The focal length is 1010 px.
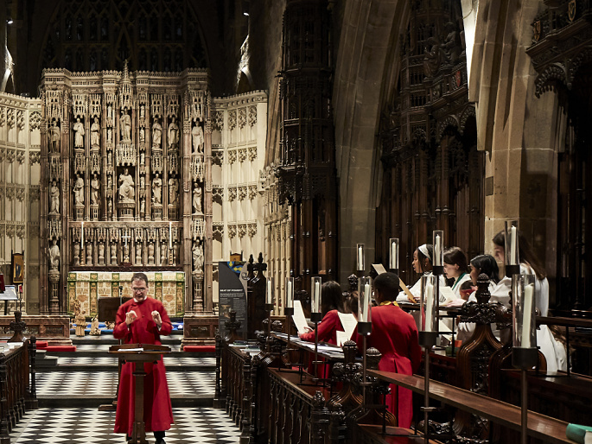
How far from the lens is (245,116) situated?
23.0 m

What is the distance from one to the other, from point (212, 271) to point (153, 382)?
46.6 ft

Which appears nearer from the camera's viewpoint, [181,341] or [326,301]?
[326,301]

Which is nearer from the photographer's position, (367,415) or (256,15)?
(367,415)

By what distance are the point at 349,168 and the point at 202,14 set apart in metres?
15.1

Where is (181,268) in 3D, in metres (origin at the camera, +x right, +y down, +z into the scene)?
(-2.66, 1.09, 23.64)

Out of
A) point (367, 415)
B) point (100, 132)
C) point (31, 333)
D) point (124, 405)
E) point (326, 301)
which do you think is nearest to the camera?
point (367, 415)

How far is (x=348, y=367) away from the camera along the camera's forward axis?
5.59 m

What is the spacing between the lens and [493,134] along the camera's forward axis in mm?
9686

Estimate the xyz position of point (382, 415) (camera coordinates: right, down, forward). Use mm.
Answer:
(423, 974, 5289)

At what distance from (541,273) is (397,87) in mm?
7593

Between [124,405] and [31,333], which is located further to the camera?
[31,333]

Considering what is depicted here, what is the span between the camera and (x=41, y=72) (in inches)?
1112

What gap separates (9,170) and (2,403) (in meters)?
13.6

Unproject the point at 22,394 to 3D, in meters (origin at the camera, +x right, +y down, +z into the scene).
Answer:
(-3.34, 2.13, 12.14)

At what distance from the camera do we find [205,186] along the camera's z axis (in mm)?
23703

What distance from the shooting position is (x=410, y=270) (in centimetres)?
1380

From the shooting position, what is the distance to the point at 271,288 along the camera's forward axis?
21785mm

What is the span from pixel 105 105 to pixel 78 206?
2.47 metres

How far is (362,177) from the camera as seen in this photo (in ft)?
51.0

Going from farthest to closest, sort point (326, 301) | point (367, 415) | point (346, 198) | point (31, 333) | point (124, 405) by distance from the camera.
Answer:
point (31, 333) > point (346, 198) > point (124, 405) > point (326, 301) > point (367, 415)

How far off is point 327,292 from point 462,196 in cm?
456

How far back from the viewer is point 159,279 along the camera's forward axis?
23585 mm
